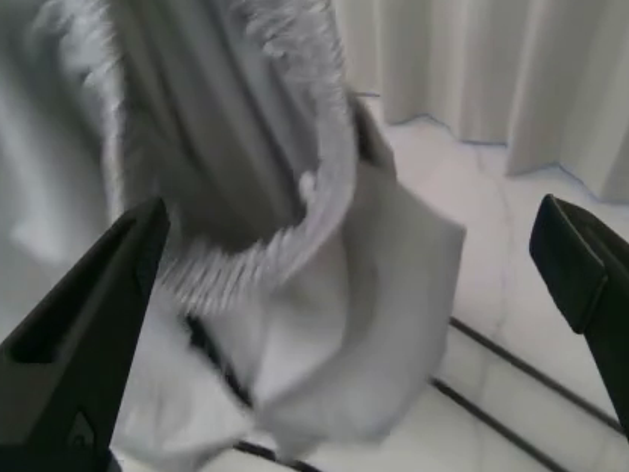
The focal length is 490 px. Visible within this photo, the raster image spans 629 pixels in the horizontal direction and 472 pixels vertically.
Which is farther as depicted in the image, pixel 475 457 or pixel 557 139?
pixel 557 139

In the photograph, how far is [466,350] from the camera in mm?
1091

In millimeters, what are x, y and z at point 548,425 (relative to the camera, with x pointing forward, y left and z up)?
(978, -469, -380)

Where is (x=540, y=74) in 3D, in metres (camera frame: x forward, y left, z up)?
(1.097, -0.517, 0.369)

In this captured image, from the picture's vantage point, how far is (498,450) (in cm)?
96.7

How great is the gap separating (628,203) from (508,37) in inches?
20.30

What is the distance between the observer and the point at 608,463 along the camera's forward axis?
0.922m

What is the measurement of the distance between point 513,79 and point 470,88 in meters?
0.110

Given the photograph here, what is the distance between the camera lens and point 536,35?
1034 millimetres

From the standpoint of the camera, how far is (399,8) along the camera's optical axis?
4.096 ft

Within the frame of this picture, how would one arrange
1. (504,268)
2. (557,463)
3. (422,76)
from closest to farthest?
(557,463) < (504,268) < (422,76)

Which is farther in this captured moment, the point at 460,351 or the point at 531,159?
the point at 531,159

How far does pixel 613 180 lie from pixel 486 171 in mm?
317

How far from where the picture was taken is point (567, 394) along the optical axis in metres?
0.998

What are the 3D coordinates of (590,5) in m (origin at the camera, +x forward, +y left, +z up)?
(0.958, -0.556, 0.465)

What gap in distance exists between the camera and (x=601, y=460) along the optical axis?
0.928 metres

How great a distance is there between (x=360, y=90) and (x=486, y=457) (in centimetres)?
113.5

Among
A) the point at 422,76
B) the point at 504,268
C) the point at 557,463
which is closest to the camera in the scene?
the point at 557,463

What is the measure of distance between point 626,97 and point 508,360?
613 millimetres

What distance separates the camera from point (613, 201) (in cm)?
121.8

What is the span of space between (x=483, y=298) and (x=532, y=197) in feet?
1.094

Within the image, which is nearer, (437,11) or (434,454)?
(434,454)

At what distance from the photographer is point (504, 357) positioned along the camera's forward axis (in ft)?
3.497
